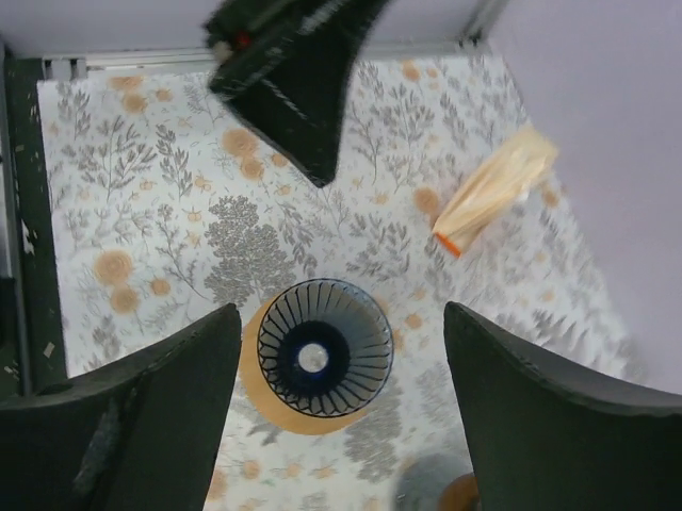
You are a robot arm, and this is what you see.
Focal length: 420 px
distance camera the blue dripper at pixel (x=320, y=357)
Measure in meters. 0.352 metres
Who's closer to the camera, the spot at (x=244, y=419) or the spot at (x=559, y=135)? the spot at (x=244, y=419)
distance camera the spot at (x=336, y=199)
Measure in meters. 0.557 metres
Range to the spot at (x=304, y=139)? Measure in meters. 0.219 metres
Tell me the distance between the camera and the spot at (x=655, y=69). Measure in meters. 0.499 metres
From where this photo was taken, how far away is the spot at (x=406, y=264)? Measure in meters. 0.551 metres
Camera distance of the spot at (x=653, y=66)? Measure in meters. 0.500 metres
